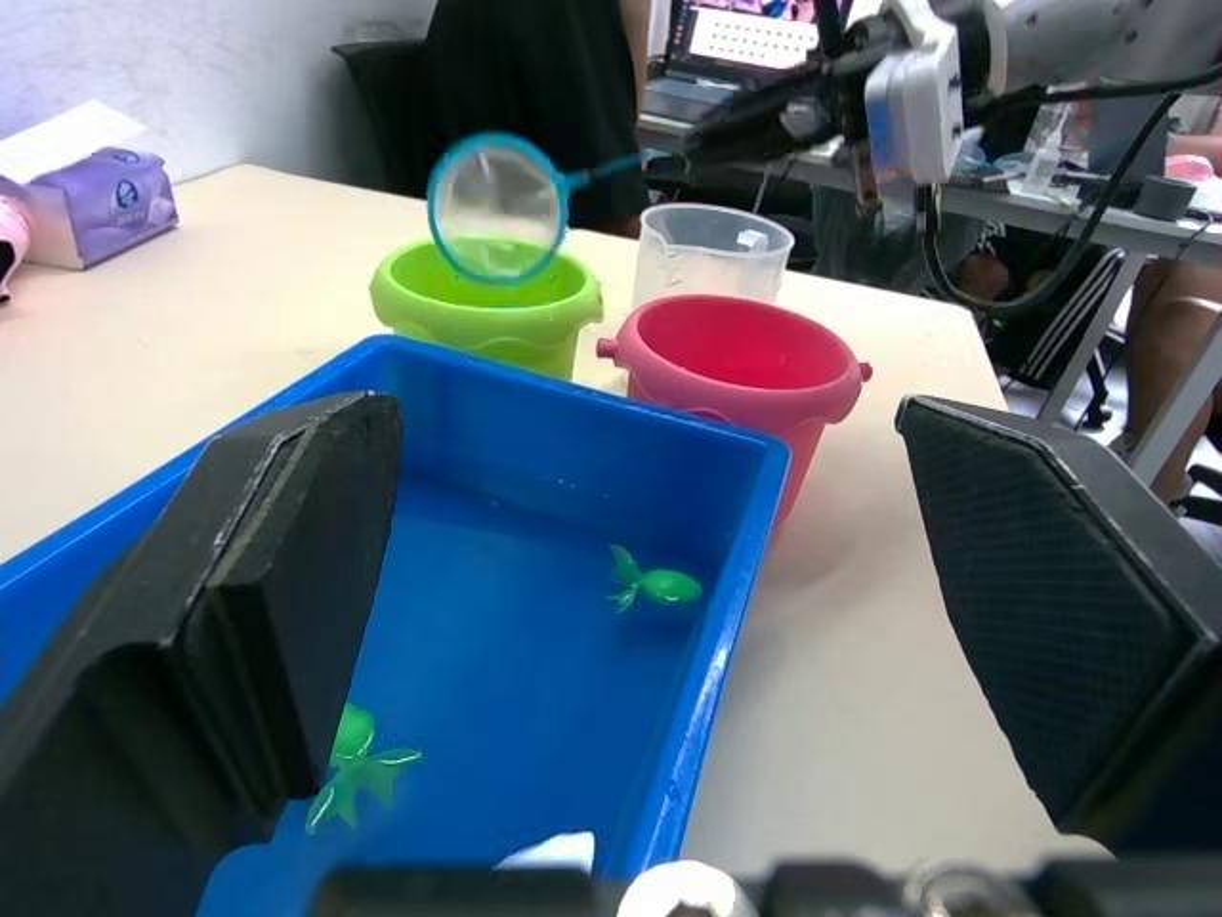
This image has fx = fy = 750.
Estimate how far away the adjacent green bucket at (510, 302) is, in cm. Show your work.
Actual size ≈ 10.3 cm
Edge pixels: (380, 267), (586, 323)
Apparent size = √((586 − 380)² + (323 − 267)²) = 213 px
Depth = focal length × actual size / apparent size = 750 × 10.3 / 213 = 36.3 cm
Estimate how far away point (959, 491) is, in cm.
8.4
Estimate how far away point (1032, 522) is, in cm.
7.0
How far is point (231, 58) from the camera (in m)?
0.761
